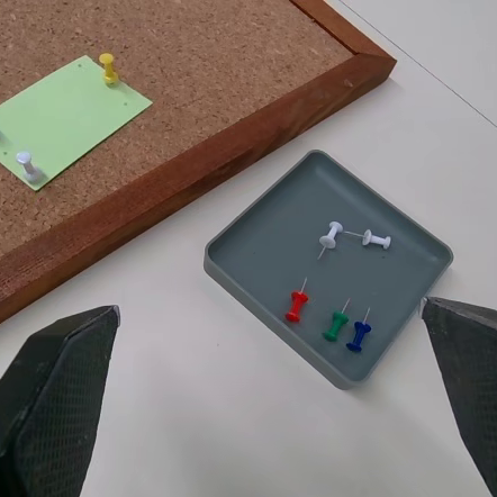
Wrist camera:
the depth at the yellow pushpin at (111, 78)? 22.7 cm
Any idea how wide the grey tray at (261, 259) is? 9.1 cm
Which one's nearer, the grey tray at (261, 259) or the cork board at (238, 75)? The grey tray
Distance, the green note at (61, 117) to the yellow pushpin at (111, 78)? 3.4 cm
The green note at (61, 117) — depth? 21.7 cm
